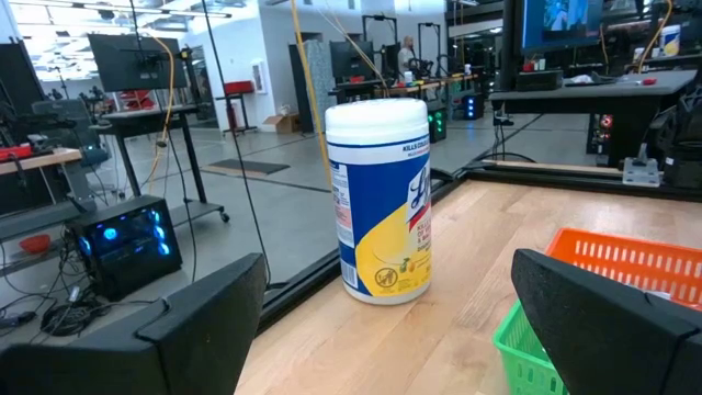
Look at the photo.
(1) Project the fingertip-to-orange tray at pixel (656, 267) vector onto the approach axis: how long is it in centimetres? No need to be exact. Format: JSON
Solution: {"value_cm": 21}
(2) Estimate the sideways and vertical offset of the orange tray from the gripper's line of sight. Measure in centimetres. No need to be exact. Format: JSON Count right and down as positive.
Solution: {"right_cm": 29, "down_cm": 13}
